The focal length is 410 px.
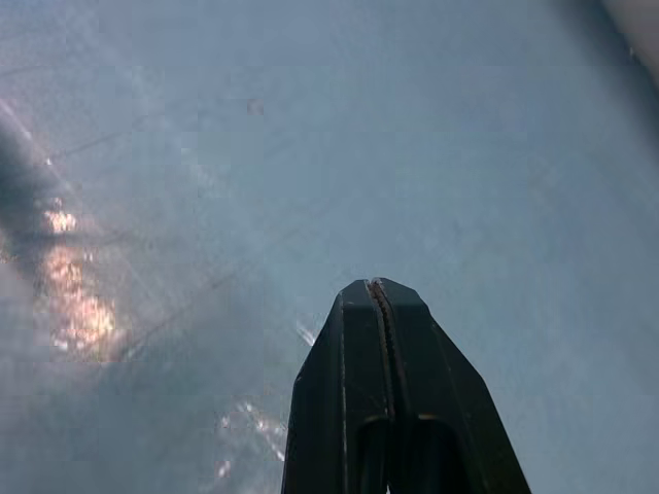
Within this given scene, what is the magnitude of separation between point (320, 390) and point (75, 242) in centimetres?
12.7

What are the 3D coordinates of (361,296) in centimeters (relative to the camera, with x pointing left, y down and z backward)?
(-0.8, 1.0, -8.3)

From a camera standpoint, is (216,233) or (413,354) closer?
(413,354)

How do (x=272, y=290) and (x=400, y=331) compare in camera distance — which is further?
(x=272, y=290)

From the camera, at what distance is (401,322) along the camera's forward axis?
0.249 feet

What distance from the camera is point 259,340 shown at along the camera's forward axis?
0.165 meters

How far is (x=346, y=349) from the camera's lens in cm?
7.0

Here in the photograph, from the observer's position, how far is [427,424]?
61 millimetres

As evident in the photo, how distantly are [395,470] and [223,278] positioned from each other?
0.117 meters

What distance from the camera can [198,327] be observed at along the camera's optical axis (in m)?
0.158

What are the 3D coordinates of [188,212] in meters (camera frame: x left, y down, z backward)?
(0.057, -0.014, -0.172)

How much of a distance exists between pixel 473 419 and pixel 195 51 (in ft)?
0.648

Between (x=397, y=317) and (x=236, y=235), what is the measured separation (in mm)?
114

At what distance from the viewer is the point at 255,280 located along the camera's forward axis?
0.566ft

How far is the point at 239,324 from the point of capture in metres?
0.164

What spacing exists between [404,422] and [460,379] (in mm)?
13

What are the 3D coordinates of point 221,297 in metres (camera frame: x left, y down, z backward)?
(0.041, 0.021, -0.165)

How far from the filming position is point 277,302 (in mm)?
173

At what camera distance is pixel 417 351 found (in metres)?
0.070

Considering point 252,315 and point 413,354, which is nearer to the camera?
point 413,354
